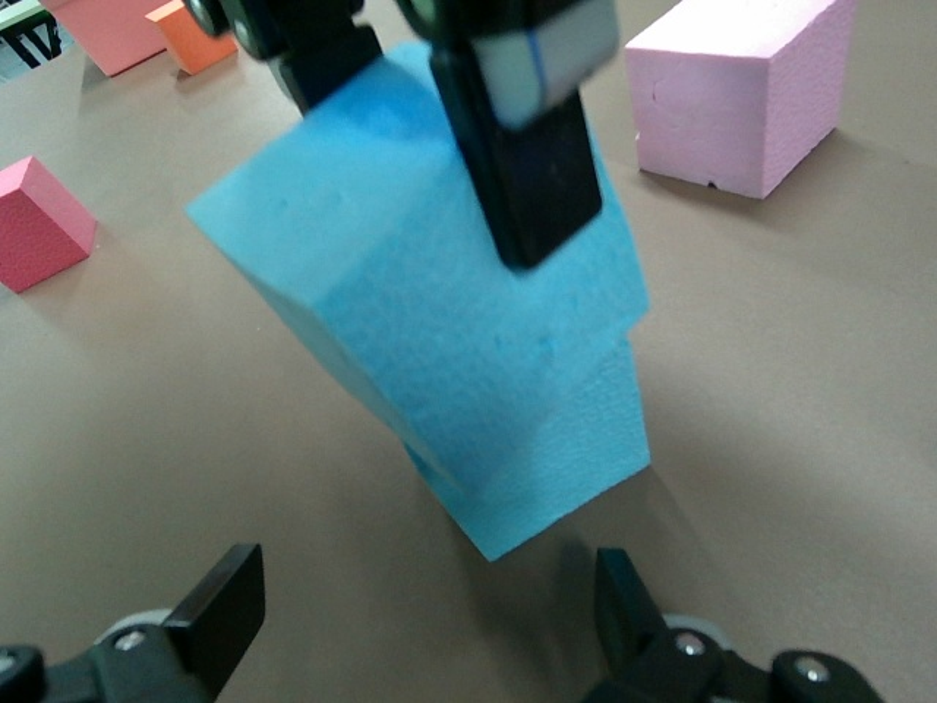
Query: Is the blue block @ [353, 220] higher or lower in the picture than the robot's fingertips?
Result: higher
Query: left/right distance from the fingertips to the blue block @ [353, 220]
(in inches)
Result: left by 0.4
